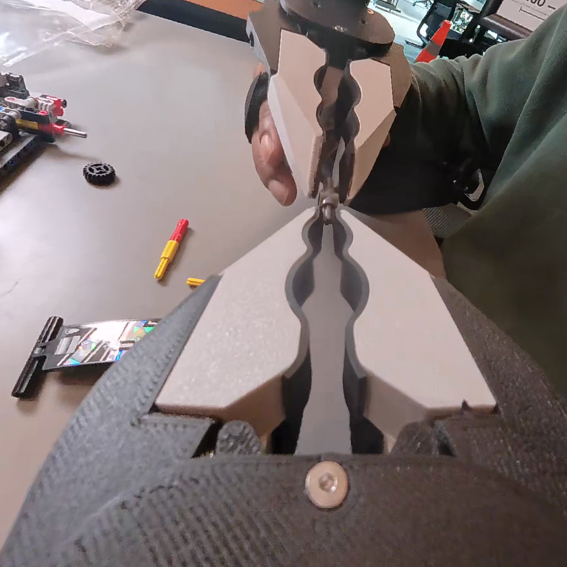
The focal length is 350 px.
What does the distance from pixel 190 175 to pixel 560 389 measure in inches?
12.41

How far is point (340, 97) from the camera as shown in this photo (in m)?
0.184

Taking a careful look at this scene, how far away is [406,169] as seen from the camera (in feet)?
1.171

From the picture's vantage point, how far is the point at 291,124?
5.98 inches

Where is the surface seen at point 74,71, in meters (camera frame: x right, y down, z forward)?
(-0.219, -0.227, 0.381)

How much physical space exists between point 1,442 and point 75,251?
11.1cm

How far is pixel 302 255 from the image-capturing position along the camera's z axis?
10.4 centimetres

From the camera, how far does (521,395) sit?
2.51 inches

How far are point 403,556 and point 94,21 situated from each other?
1.802 ft

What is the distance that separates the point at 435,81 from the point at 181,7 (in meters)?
0.458

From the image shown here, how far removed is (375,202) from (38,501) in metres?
0.322

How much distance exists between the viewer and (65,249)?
0.240m

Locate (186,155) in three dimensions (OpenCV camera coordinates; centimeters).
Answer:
(-8.9, -12.3, 33.2)

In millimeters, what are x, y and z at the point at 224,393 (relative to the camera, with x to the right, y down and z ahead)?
(-11, 20, 71)

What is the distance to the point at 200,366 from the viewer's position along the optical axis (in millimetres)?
77

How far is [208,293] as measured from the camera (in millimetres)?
94

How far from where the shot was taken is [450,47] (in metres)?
2.684

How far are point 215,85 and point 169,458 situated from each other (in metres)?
0.475
